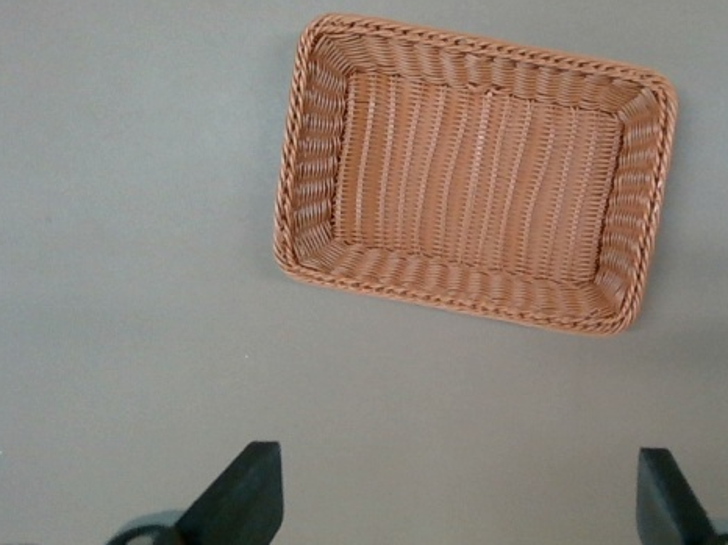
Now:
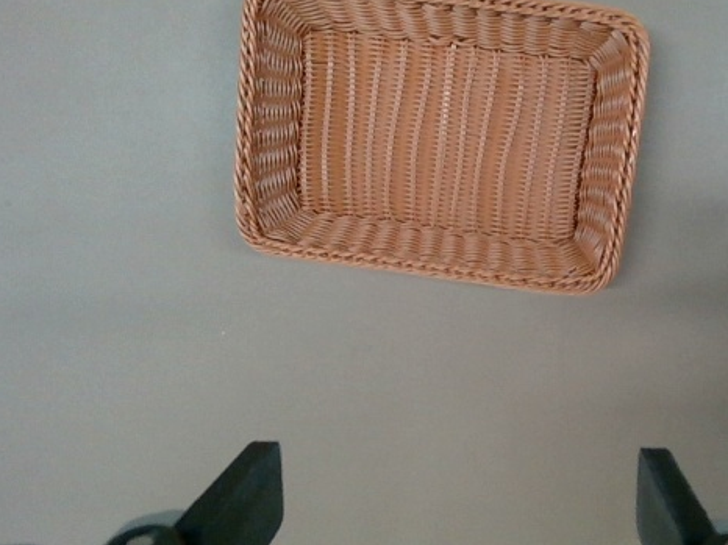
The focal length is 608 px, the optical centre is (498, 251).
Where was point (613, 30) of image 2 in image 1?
[643, 88]
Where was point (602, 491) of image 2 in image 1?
[610, 531]
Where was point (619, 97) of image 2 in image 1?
[646, 150]
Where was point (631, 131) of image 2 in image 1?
[657, 183]
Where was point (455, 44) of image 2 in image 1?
[492, 92]
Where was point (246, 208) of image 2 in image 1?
[283, 236]
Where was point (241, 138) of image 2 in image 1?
[285, 169]
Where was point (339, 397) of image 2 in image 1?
[357, 426]
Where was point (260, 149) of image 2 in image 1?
[300, 180]
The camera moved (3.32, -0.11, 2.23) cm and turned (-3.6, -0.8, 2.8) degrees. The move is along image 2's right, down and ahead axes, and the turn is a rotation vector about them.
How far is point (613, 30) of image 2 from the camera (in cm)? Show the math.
Match in image 1: (643, 88)
Lens distortion: small
Corrected for the turn = (643, 88) rotated by (3.6, 0.8, -2.8) degrees = (646, 38)
Parallax in x = 646 − 613 = 33 px
Pixels from centre = 646 − 498 = 148 px
Depth = (focal length × move right − pixels from centre × move ahead) ÷ parallax = (608 × 3.32 − 148 × 2.23) ÷ 33 = (2018.56 − 330.04) ÷ 33 = 1688.52 ÷ 33 = 51.2 cm
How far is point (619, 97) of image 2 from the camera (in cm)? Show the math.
Match in image 1: (646, 150)
Lens distortion: small
Corrected for the turn = (646, 150) rotated by (3.6, 0.8, -2.8) degrees = (651, 102)
Parallax in x = 651 − 619 = 32 px
Pixels from centre = 651 − 498 = 153 px
Depth = (focal length × move right − pixels from centre × move ahead) ÷ parallax = (608 × 3.32 − 153 × 2.23) ÷ 32 = (2018.56 − 341.19) ÷ 32 = 1677.37 ÷ 32 = 52.4 cm
